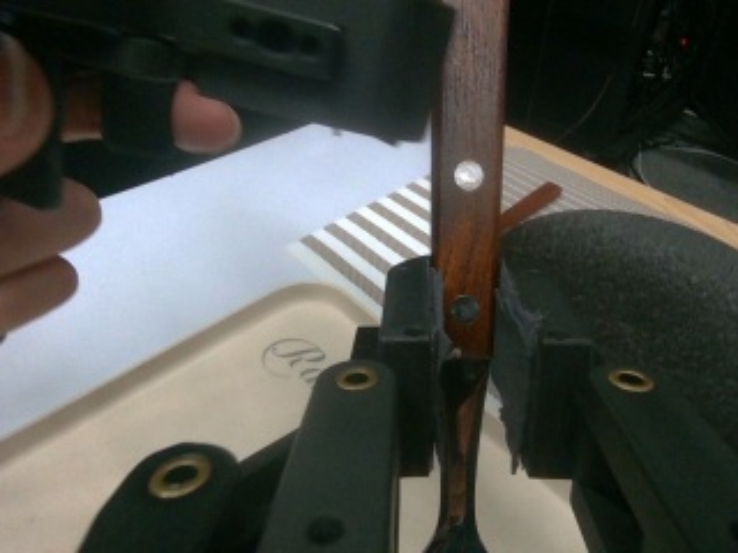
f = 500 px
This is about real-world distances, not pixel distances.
A straight line from pixel (31, 231) to pixel (270, 298) would be 0.200 metres long.
As the crow flies, pixel (646, 420) to pixel (430, 56) is 0.070 metres.
From the lens, pixel (31, 231) is about 0.135 metres away.
The straight-line distance between pixel (3, 171) and pixel (709, 61) is 2.069 metres.
Looking through the camera, pixel (3, 171) is about 0.105 metres away.
The depth of pixel (646, 420) is 0.059 metres.
Depth-wise, of pixel (430, 56) and pixel (121, 206), the nearer is pixel (430, 56).
Comparing pixel (270, 298) with pixel (709, 61), the nearer to the camera is pixel (270, 298).
